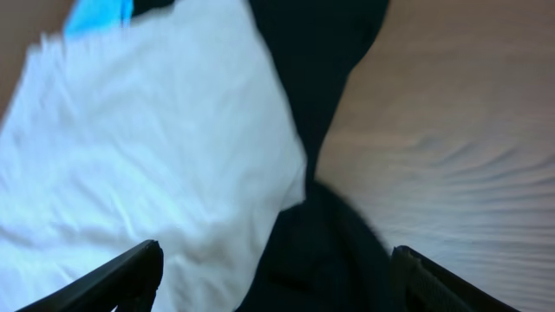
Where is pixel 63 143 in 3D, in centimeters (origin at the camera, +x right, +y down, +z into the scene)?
(-20.1, -1.3, 26.1)

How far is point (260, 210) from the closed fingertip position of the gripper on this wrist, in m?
0.119

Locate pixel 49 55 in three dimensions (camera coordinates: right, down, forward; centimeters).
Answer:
(-27.6, -12.2, 33.5)

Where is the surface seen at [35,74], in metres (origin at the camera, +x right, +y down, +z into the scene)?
(-0.285, -0.097, 0.326)

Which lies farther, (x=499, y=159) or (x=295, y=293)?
(x=499, y=159)

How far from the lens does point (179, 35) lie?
301mm

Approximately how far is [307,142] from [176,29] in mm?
197

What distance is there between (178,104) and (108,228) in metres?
0.118

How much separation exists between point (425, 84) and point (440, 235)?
135 mm

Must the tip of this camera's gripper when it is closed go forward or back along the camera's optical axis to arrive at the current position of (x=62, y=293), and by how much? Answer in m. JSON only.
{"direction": "back", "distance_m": 0.035}

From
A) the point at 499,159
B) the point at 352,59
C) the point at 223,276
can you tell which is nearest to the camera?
the point at 223,276

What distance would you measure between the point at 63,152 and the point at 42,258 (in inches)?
3.60

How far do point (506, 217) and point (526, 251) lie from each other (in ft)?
0.083

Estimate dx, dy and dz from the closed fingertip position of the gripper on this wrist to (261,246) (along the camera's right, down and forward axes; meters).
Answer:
(-0.012, 0.033, 0.115)

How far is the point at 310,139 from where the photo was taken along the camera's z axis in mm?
249

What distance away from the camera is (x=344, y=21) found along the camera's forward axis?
0.922 feet

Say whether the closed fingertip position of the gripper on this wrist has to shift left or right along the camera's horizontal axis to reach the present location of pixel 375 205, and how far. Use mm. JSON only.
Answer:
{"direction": "right", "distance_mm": 80}

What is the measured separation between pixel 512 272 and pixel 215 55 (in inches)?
11.90

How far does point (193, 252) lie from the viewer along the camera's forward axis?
0.210 m

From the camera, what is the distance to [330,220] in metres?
0.222

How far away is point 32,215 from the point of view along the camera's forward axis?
23.9 centimetres

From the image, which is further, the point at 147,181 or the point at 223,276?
the point at 147,181

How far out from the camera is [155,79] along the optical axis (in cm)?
27.6

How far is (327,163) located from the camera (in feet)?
0.830

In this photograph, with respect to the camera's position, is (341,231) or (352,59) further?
(352,59)

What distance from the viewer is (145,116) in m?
0.257

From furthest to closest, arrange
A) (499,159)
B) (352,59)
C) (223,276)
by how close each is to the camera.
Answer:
(352,59) → (499,159) → (223,276)
